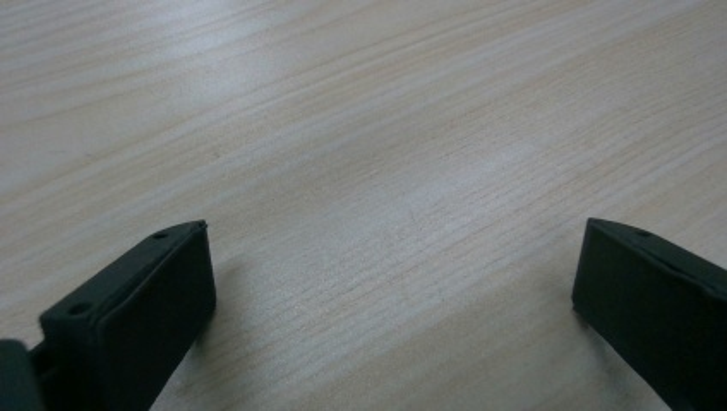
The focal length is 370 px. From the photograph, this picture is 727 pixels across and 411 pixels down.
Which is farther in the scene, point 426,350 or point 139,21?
point 139,21

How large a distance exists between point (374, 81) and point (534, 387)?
0.431 feet

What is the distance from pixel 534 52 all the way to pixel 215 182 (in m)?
0.154

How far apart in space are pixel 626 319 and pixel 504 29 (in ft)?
0.488

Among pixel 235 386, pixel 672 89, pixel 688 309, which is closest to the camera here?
pixel 688 309

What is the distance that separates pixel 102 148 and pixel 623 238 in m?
0.178

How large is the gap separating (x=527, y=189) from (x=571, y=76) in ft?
0.216

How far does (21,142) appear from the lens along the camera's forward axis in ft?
0.488

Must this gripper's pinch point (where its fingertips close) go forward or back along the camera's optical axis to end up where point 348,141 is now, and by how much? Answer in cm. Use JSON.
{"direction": "forward", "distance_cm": 3.7}

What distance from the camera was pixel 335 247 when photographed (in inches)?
5.22

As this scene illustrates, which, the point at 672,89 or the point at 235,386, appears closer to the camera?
the point at 235,386

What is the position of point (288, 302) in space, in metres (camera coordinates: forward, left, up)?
(0.124, 0.025, -0.032)

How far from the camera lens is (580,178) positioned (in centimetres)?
14.5

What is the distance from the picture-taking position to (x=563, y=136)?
0.503 ft

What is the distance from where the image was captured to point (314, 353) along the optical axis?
0.387ft

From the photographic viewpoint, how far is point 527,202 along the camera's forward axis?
141 mm

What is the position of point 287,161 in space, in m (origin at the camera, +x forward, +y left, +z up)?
(0.147, 0.030, 0.017)

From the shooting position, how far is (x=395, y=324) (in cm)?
12.2

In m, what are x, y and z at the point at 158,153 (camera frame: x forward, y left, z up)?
(0.147, 0.082, 0.021)

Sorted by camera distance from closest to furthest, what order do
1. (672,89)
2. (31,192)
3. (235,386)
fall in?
(235,386)
(31,192)
(672,89)

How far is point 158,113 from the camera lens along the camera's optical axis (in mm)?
156

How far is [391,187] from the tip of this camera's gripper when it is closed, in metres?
0.033

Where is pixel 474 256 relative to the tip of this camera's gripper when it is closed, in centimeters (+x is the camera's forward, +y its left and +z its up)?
(1.8, -3.0, -1.0)

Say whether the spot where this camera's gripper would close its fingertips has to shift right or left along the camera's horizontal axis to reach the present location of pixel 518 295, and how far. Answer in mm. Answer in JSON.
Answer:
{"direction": "right", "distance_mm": 43}

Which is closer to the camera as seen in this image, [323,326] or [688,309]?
[688,309]

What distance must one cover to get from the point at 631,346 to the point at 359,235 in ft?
0.273

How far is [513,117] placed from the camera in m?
0.157
